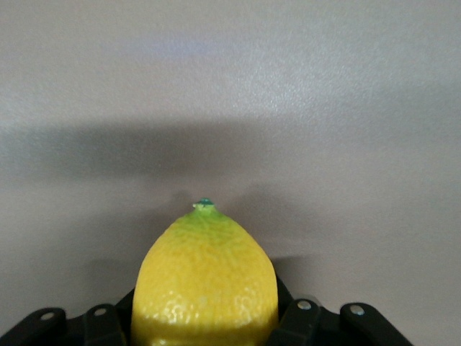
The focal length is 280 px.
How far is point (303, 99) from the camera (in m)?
0.142
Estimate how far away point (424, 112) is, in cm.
14.5
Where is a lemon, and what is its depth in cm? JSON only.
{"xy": [205, 290], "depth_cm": 9.4}
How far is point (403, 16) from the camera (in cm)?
13.5
